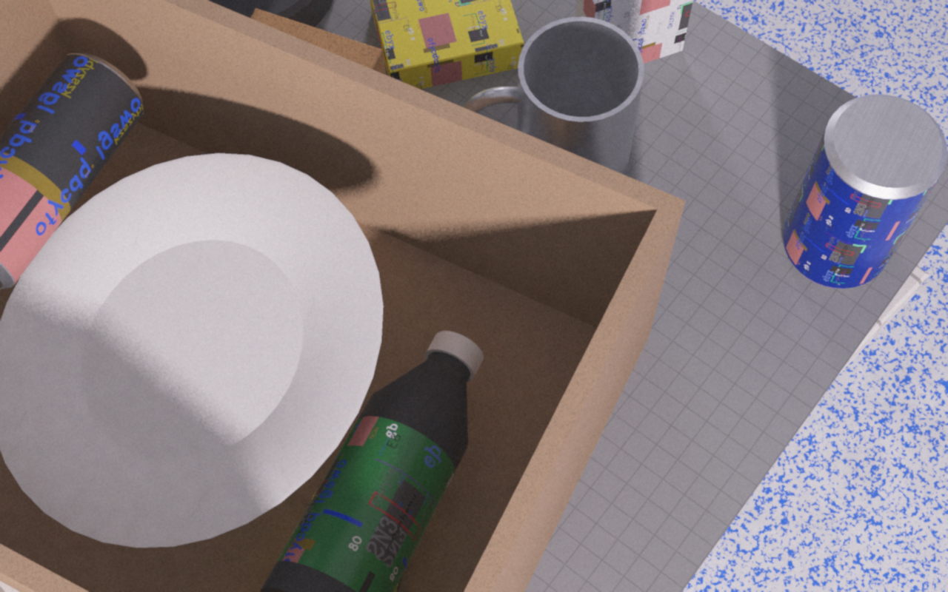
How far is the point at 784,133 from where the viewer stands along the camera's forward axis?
839 millimetres

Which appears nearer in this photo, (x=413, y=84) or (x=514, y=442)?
(x=514, y=442)

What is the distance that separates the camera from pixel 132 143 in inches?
33.15

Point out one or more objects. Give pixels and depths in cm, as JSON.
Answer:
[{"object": "plate", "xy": [187, 350], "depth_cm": 67.7}, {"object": "mug", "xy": [576, 86], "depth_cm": 80.3}]

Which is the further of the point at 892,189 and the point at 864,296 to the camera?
the point at 864,296

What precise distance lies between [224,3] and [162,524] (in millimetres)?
376

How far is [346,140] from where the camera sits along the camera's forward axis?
2.375ft

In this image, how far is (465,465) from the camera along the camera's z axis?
74.6 cm

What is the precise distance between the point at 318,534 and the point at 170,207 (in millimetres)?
204

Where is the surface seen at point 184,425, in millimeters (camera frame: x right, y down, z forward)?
(-148, 66, 660)

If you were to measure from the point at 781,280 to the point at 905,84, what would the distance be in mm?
1269

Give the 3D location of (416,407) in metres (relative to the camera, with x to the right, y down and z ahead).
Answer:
(-0.030, 0.058, 0.669)

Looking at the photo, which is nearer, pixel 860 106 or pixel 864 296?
pixel 860 106

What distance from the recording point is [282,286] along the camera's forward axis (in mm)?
680

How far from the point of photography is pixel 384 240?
808mm

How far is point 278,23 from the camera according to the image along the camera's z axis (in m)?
0.816

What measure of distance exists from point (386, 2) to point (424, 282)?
0.648 ft

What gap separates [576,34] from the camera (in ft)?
2.474
